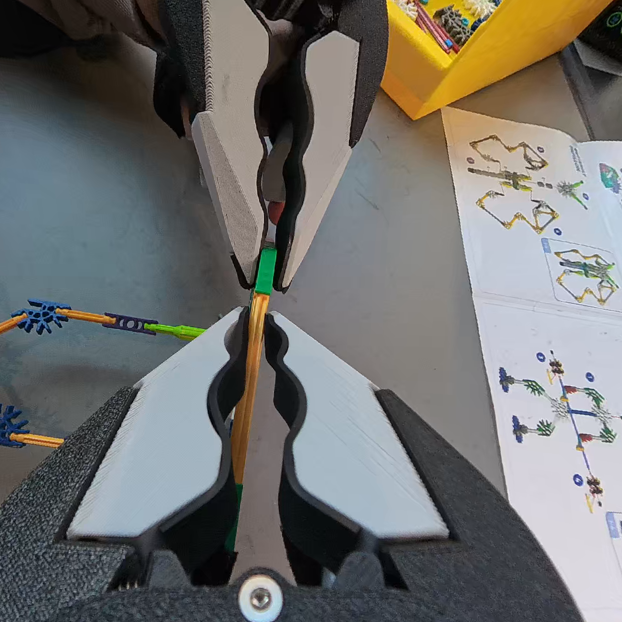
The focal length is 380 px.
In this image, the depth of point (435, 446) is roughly 8 centimetres.
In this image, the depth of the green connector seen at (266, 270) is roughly 15 centimetres.
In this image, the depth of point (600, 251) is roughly 35 centimetres.
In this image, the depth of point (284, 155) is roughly 19 centimetres.
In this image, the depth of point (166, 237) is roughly 22 centimetres.
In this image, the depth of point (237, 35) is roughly 15 centimetres.
